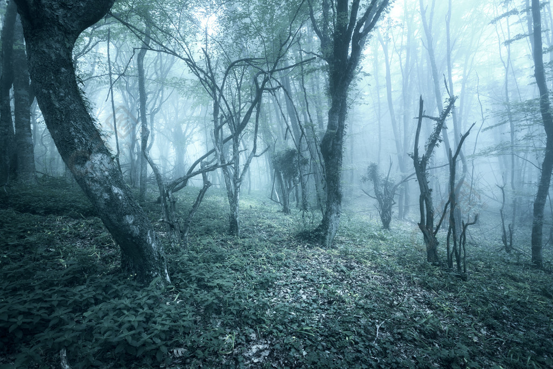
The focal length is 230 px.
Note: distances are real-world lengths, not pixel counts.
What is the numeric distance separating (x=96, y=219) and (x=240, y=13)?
275 inches

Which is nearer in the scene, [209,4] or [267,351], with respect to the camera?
[267,351]

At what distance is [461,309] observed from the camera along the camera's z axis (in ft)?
13.4

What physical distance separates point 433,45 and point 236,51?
21.2 metres

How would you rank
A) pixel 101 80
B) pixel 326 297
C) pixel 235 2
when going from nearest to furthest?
pixel 326 297, pixel 235 2, pixel 101 80

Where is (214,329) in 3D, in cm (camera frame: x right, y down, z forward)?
(-78, 183, 296)

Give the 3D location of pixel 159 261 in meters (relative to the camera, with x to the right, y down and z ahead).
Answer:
(-1.73, 1.14, 3.46)

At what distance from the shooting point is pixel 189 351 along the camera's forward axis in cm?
269

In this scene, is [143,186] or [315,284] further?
[143,186]

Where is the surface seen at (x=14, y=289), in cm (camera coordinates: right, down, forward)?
(-317, 127, 284)

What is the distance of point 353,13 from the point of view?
18.2 feet

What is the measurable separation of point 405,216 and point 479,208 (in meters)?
4.57

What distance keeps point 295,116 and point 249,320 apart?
39.2 feet

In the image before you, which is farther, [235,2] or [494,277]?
[235,2]

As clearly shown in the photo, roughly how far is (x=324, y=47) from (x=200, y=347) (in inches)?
303

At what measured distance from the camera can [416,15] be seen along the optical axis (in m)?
20.7

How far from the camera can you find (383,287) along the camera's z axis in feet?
15.0

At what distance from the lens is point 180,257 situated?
4293 millimetres

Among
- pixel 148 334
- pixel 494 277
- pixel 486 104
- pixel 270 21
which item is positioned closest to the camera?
pixel 148 334

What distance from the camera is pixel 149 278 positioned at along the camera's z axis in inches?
133

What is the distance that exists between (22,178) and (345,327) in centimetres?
1004

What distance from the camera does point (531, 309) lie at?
4.27 metres

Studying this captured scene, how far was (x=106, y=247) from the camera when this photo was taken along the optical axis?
447cm
